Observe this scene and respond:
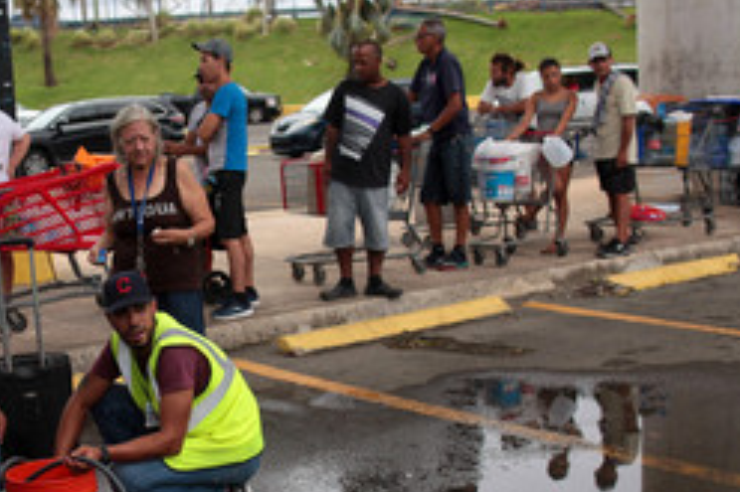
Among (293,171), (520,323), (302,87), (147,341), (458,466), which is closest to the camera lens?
(147,341)

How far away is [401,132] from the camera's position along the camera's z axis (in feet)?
32.7

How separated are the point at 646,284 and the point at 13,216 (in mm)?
5995

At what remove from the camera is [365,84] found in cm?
986

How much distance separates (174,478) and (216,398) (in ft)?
1.18

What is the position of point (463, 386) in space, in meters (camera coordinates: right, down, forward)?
(0.55, 0.84, 7.84)

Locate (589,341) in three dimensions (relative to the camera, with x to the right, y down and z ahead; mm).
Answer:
(1468, 651, 9004)

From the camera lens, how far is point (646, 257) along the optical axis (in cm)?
1187

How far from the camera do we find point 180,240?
6.84 meters

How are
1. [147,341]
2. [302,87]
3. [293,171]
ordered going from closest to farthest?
[147,341] → [293,171] → [302,87]

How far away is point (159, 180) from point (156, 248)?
399 mm

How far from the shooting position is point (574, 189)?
59.5 ft

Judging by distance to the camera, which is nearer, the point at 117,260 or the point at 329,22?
the point at 117,260

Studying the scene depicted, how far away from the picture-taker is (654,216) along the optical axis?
1352 centimetres

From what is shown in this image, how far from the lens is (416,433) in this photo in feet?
22.4

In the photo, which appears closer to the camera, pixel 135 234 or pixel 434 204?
pixel 135 234

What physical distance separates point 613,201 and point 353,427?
18.4 ft

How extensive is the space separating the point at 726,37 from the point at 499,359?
32.9 feet

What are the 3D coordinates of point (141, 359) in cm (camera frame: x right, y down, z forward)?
(-90, 45, 513)

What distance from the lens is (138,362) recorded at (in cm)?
515

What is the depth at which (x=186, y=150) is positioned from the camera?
9196 millimetres

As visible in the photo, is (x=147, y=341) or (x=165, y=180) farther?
(x=165, y=180)

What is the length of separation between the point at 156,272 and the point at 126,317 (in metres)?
2.06
